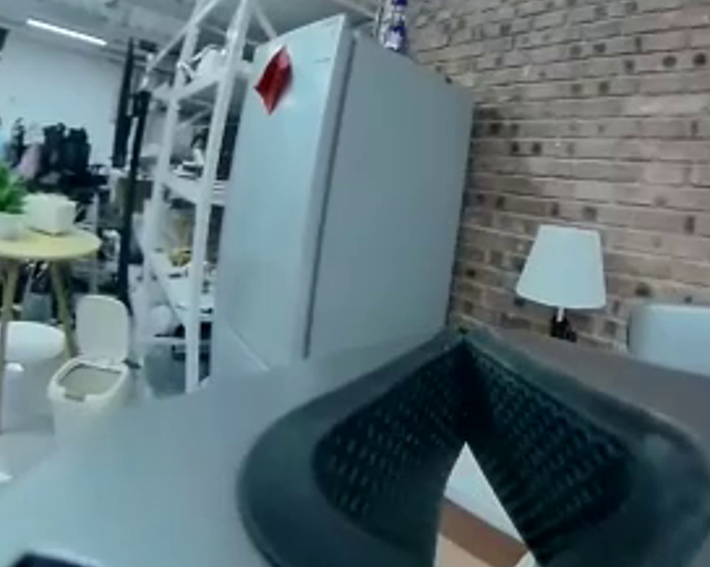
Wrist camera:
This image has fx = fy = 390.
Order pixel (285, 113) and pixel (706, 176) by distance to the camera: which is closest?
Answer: Pixel (706, 176).
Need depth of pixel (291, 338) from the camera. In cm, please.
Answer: 94.1cm.
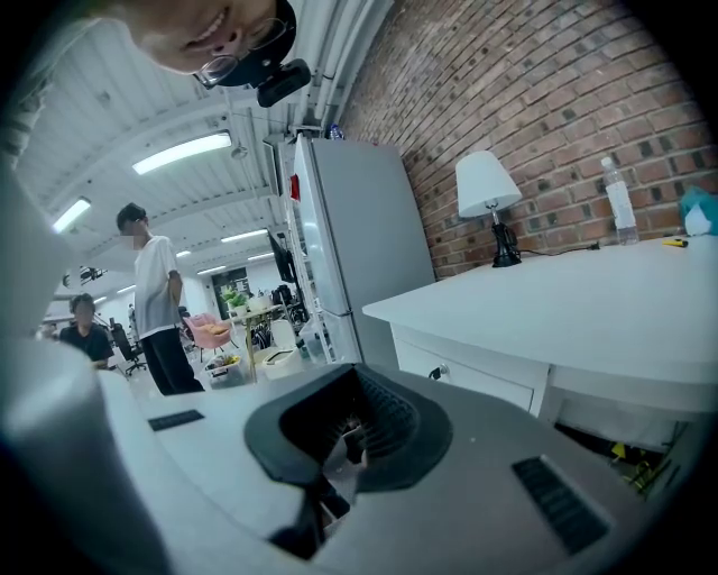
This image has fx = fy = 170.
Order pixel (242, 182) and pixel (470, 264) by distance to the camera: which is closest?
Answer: Pixel (470, 264).
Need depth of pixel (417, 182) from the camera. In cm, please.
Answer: 83.1cm.
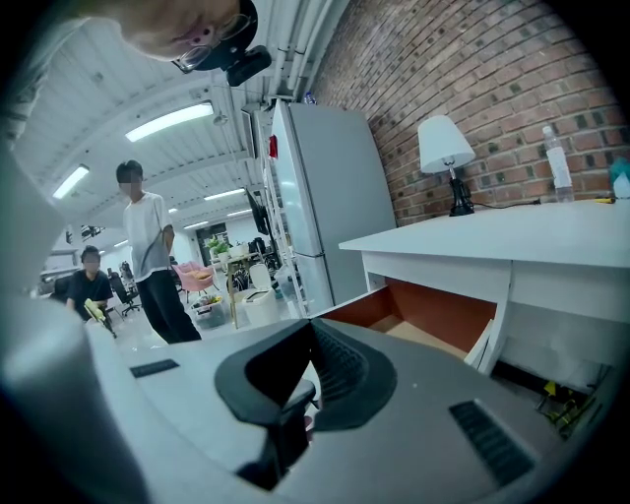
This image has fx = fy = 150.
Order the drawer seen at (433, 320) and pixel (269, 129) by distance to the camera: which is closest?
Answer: The drawer seen at (433, 320).
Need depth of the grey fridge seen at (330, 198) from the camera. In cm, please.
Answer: 66.9cm.
